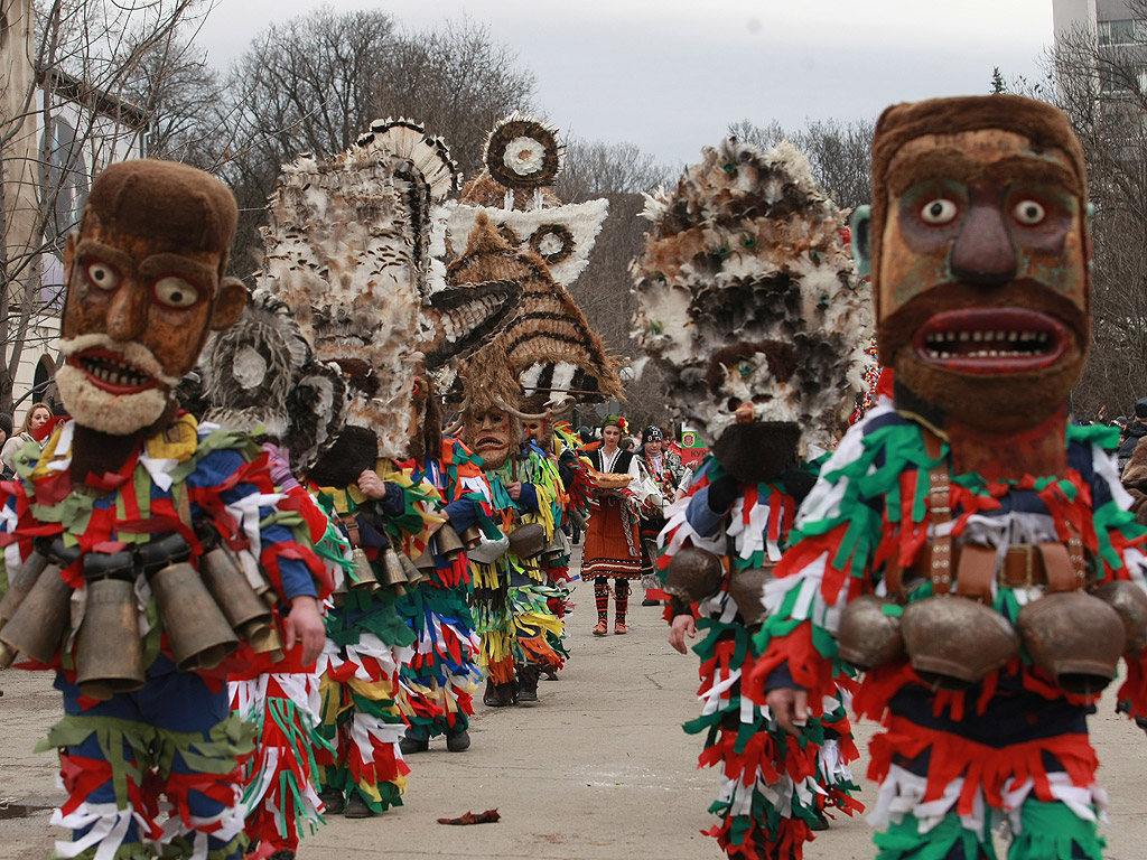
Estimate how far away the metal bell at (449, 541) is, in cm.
733.2
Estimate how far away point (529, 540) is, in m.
9.703
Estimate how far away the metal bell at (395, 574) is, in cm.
652.3
